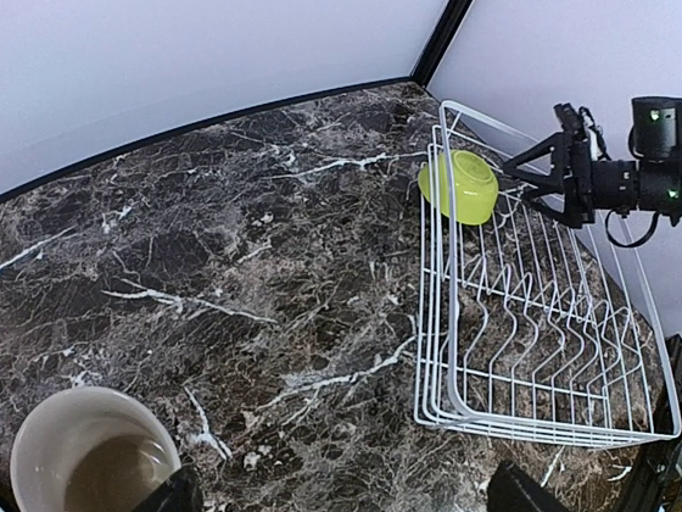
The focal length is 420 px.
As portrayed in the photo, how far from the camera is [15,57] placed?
0.943 feet

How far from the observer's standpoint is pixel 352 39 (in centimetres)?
61.2

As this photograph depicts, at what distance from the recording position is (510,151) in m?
0.743

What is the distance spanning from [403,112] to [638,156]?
0.400 metres

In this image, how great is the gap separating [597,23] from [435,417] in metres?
0.639

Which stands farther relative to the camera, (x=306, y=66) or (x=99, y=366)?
(x=306, y=66)

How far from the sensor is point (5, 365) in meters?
0.277

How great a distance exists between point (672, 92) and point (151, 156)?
75.1 centimetres

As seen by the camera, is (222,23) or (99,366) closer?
(99,366)

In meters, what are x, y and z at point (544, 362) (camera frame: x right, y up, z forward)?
(0.250, -0.129, 0.460)

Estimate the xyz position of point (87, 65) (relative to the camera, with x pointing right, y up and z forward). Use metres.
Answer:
(-0.269, 0.205, 0.356)

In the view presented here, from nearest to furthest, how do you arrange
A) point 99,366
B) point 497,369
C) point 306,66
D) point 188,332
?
point 99,366
point 188,332
point 497,369
point 306,66

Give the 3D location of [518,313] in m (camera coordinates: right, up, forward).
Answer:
(0.223, -0.071, 0.490)

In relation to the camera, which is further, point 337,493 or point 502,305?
point 502,305

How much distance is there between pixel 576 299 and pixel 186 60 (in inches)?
24.31

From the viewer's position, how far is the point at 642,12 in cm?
45.0

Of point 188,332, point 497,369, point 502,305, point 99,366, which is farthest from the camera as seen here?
point 502,305

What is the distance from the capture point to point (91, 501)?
0.234 m

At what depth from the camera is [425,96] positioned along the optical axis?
73.3 centimetres

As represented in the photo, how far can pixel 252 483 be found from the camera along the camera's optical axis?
29.8 cm

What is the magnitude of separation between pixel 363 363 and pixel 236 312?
13.0 centimetres

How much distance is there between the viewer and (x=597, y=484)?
0.379 metres

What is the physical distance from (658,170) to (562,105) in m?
0.148
